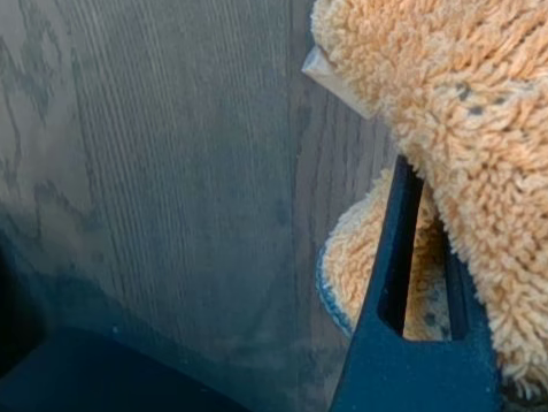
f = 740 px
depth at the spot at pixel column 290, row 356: 54cm.
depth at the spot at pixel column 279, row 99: 45cm.
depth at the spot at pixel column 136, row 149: 49cm.
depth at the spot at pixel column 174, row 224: 51cm.
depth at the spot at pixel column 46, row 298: 57cm.
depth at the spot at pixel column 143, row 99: 47cm.
